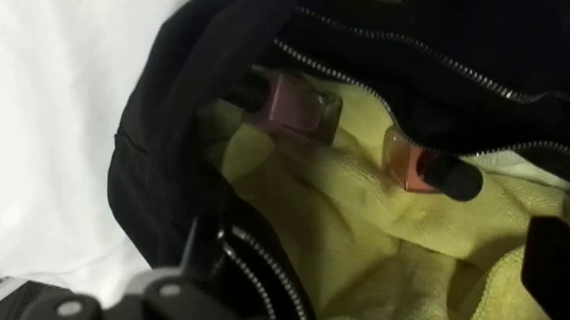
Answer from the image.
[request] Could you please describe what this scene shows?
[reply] An open black bag with metal zips lies on a white surface. Inside it, two small bottles that look like nail polish rest on a soft cloth or lining. Dark gripper parts are visible at the edges of the view.
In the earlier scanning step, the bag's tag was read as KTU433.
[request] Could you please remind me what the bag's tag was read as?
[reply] It was KTU433.
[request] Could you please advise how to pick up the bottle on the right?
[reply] Grip it gently but securely and lift it clear of the zip, since it may be made of glass.
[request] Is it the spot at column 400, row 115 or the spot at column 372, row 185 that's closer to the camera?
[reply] The spot at column 400, row 115, it seems.
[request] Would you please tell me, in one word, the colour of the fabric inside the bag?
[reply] Yellow
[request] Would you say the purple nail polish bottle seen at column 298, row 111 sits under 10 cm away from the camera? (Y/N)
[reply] N
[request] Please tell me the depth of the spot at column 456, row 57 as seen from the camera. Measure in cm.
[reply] Around 21.8 cm.
